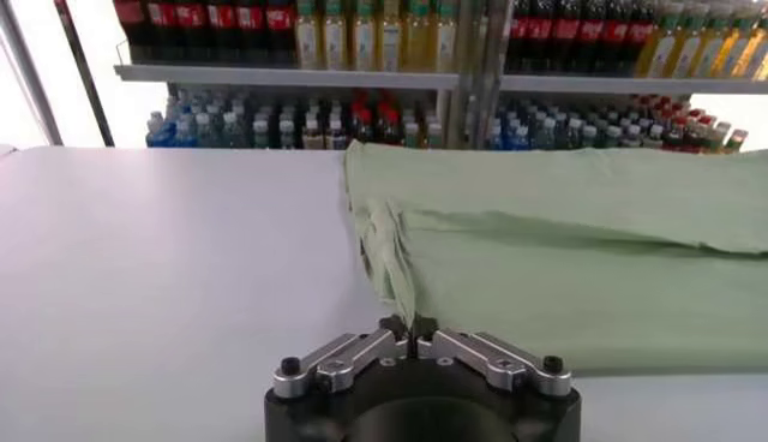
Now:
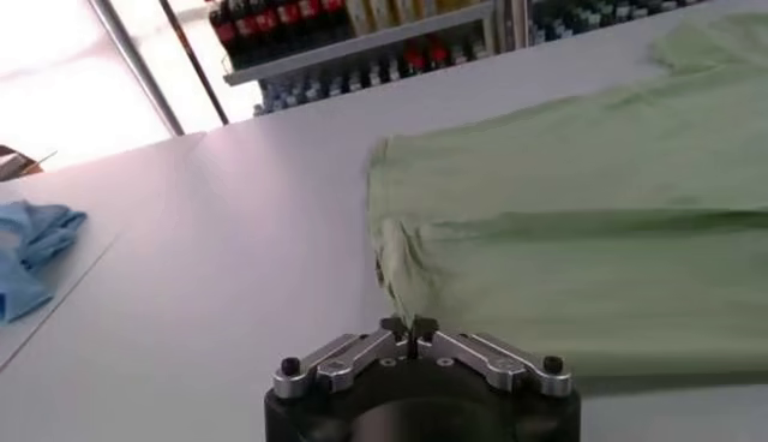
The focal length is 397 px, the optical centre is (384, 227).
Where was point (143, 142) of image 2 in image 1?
out of view
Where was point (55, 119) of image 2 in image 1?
out of view
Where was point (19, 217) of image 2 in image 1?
out of view
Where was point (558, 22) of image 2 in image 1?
[513, 115]
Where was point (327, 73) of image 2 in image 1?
[254, 98]
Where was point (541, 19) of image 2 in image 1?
[498, 108]
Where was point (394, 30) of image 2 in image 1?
[345, 74]
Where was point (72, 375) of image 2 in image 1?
out of view
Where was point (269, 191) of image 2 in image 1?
[57, 339]
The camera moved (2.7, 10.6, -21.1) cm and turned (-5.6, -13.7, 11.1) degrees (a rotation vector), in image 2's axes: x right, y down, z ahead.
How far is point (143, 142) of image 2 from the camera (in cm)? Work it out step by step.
In image 1: out of view, so can't triangulate
Depth by eye ~ 215.8 cm
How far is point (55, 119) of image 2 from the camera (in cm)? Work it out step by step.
In image 1: out of view, so can't triangulate
Depth by eye ~ 209.1 cm
